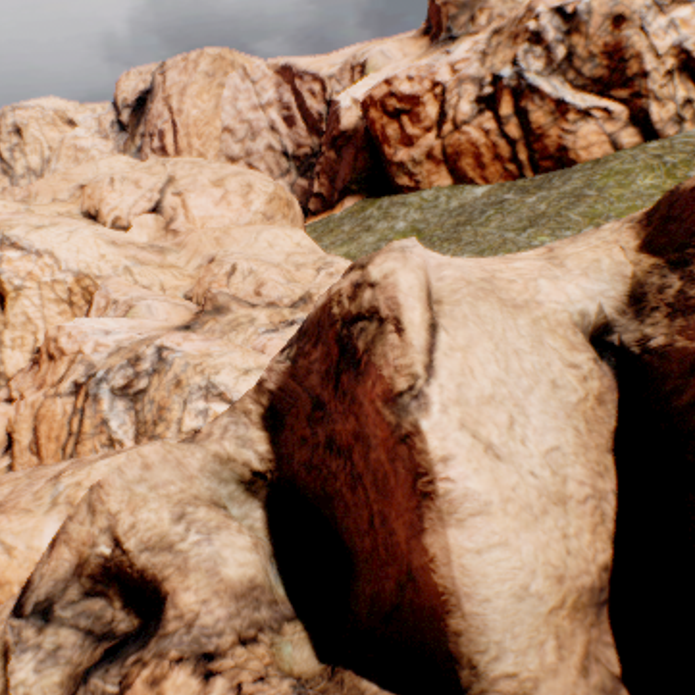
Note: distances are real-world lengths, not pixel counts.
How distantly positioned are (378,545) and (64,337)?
28319 millimetres

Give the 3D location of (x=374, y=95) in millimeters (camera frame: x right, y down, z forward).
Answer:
(2426, -25210, 61049)

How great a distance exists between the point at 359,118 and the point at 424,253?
227ft

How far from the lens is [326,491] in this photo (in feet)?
15.8

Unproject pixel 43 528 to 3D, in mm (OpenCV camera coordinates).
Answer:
(-3667, 2164, 7106)

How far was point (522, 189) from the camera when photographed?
5203 centimetres

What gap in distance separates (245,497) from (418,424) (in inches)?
95.2

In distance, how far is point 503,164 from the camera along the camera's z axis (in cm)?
5509

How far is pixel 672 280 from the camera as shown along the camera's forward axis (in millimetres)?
4381

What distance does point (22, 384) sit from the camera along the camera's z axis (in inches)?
1234

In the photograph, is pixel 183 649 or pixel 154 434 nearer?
pixel 183 649

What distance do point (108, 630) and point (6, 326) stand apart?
41548 millimetres

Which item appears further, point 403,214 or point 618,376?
point 403,214

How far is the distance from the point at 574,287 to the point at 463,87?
5652cm

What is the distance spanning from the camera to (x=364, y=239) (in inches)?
2137

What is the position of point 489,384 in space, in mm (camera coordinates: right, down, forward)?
(832, 210, 3842)

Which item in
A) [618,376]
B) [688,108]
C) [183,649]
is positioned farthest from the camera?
[688,108]

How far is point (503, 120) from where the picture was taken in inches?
2130

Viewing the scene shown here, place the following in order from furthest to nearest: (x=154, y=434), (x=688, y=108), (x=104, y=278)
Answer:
(x=688, y=108)
(x=104, y=278)
(x=154, y=434)

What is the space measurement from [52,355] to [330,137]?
49.8 m

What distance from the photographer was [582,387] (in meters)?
4.25

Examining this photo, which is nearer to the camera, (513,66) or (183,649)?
(183,649)

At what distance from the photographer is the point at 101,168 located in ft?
212
